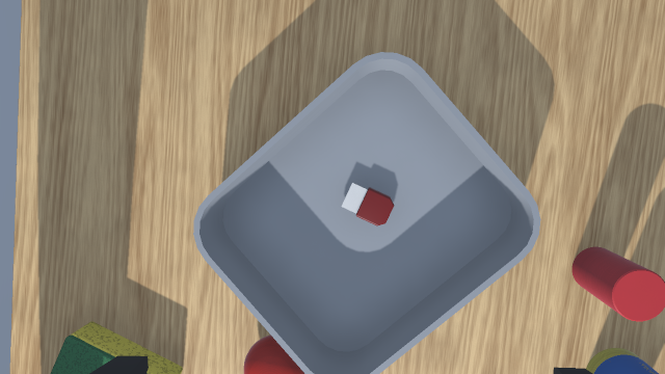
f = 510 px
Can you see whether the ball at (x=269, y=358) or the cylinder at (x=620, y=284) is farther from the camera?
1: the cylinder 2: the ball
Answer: 2
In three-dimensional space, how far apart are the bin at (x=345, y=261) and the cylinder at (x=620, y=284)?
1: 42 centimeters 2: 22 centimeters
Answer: 2
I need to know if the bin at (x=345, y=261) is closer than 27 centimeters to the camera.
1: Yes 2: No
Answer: 2
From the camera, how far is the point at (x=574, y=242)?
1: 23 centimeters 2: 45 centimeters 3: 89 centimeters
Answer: 2
